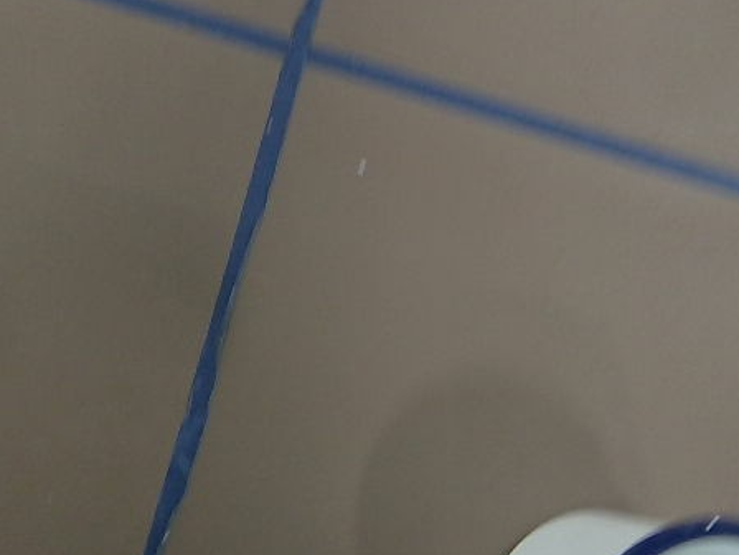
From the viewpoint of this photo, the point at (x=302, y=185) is 0.300 m away.
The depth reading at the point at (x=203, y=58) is 0.303 m.
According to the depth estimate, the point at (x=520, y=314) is 0.302 m from the camera.
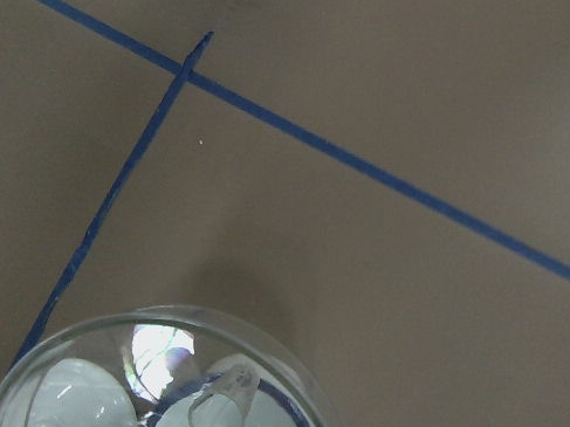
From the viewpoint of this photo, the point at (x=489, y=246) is 0.404 m away.
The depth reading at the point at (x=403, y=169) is 0.415 m.
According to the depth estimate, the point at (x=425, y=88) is 0.417 m from the camera.
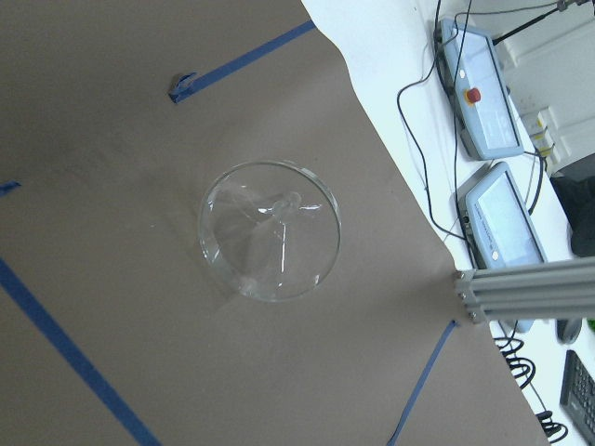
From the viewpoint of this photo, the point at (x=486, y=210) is 0.832 m away.
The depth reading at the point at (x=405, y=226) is 0.530 m.
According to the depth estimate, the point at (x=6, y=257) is 0.267 m from the camera.
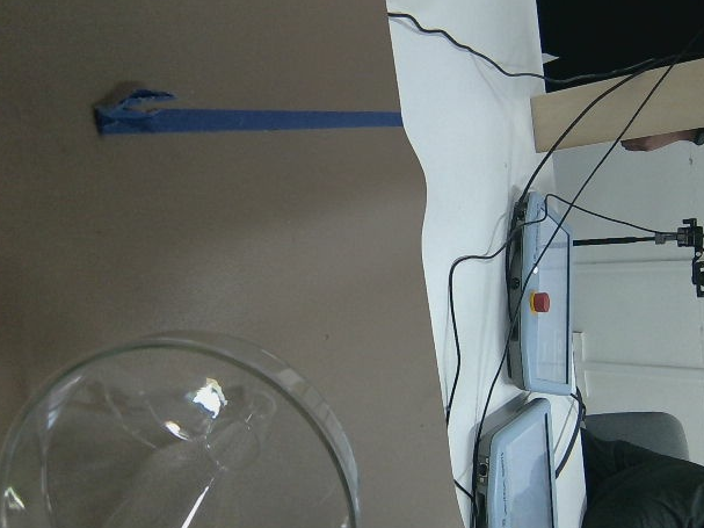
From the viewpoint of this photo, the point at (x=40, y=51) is 0.188 m away.
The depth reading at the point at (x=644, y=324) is 2.108 m.
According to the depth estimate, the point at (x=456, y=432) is 0.644 m from the camera.
